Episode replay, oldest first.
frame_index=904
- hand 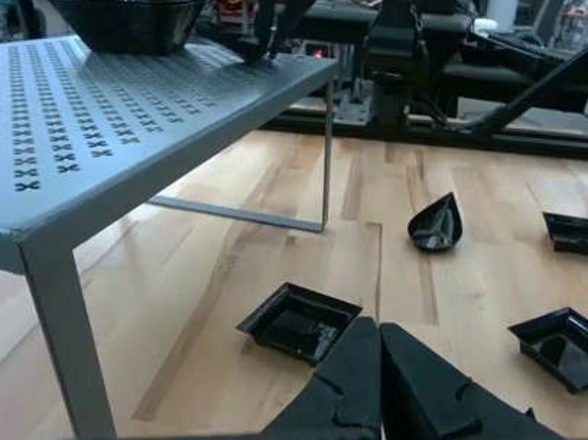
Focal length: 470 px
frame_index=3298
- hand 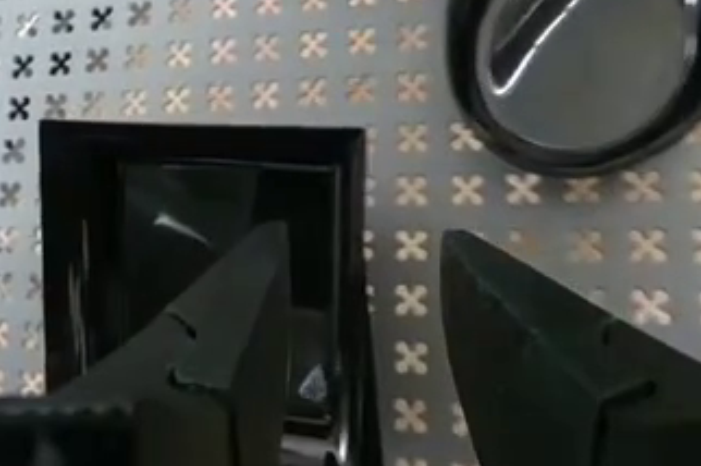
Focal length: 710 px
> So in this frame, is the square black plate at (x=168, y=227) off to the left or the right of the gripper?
left
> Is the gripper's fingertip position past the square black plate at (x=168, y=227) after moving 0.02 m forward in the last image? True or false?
false
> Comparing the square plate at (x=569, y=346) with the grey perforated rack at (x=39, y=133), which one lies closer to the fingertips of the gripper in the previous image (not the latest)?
the grey perforated rack
